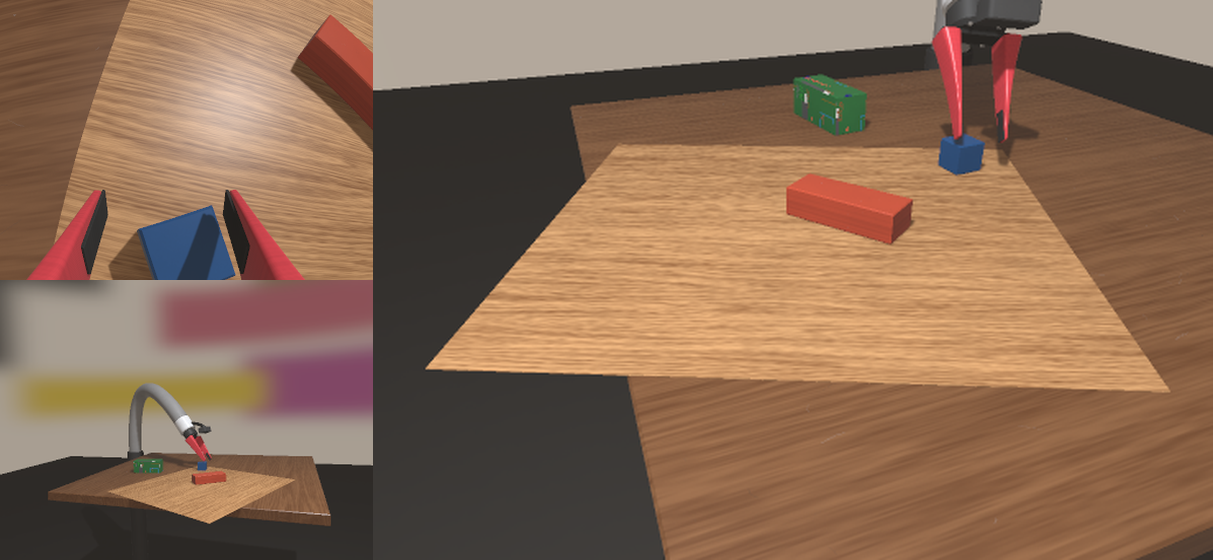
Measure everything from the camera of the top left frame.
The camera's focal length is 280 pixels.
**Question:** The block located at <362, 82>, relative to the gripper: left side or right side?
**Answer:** Right.

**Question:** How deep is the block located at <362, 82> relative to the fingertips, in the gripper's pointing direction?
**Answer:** ~7.7 centimeters.

